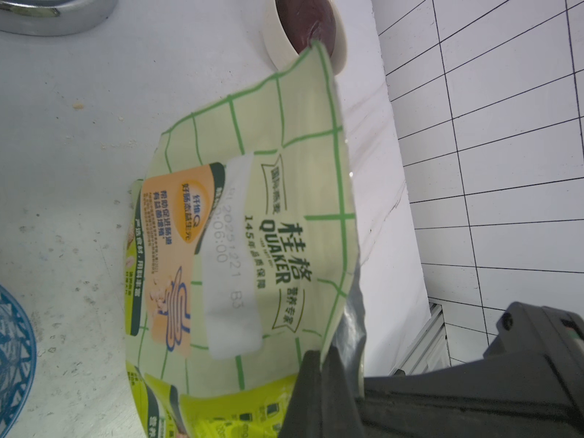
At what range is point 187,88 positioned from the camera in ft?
0.807

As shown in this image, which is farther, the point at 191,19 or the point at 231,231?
the point at 191,19

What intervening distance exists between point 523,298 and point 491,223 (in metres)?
0.143

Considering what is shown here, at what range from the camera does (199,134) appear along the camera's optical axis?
108 mm

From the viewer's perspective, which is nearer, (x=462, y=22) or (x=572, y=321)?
(x=572, y=321)

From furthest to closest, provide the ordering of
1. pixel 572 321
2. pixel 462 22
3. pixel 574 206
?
pixel 462 22, pixel 574 206, pixel 572 321

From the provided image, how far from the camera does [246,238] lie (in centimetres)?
9.2

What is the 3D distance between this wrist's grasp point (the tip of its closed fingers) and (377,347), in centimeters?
38.6

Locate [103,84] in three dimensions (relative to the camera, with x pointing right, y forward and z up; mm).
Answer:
(-149, 207, 101)

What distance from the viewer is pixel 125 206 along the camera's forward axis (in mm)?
210

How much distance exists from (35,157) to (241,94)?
0.180m

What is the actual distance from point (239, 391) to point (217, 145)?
0.089 meters

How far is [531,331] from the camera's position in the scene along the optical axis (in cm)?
9.1

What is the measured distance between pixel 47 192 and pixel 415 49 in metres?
0.557

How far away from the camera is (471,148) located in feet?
1.399

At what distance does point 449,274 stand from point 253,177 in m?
0.571

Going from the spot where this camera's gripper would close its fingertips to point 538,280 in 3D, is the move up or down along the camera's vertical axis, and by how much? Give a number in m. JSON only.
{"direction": "down", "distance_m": 0.050}

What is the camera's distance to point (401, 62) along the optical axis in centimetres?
46.9

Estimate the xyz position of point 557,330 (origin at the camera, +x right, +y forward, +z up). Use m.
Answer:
(0.104, 0.089, -0.041)

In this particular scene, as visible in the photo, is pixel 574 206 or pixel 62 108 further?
pixel 574 206

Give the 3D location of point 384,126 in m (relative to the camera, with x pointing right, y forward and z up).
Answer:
(0.184, 0.474, 0.172)

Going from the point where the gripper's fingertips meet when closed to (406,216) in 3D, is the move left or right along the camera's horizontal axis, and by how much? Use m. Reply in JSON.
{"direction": "right", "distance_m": 0.239}

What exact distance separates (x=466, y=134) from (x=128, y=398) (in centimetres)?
57.0

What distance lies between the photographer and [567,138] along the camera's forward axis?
0.336m

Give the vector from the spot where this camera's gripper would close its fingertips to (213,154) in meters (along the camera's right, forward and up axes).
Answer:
(-0.039, 0.010, 0.076)

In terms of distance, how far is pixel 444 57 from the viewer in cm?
41.7

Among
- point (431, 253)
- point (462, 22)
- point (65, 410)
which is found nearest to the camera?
point (65, 410)
